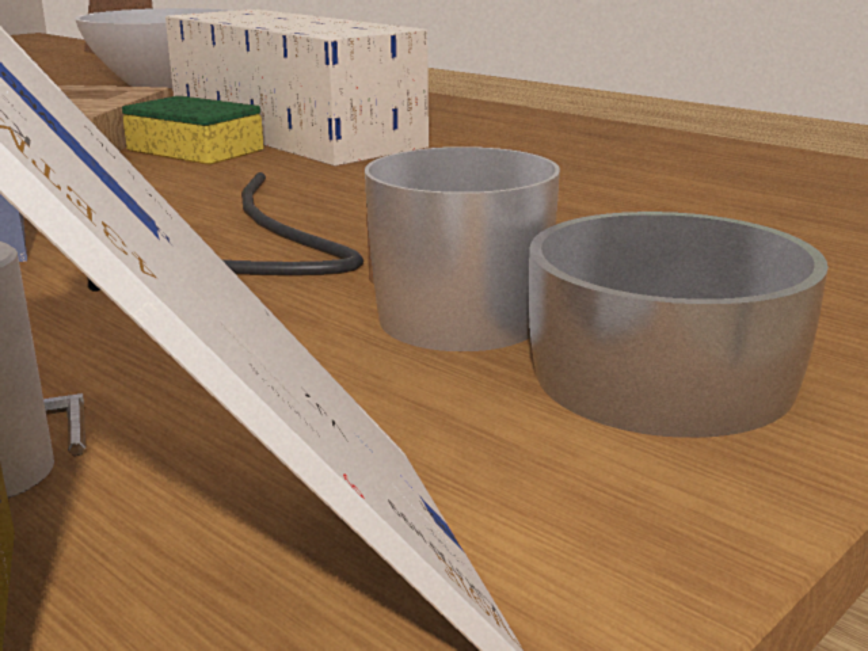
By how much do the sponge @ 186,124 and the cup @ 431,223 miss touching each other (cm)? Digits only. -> 29.5
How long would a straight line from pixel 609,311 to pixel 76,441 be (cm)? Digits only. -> 17.8
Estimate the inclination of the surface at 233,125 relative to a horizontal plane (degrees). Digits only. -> 87
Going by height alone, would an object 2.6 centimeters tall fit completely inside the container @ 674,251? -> yes
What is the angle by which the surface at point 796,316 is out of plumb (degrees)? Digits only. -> 1
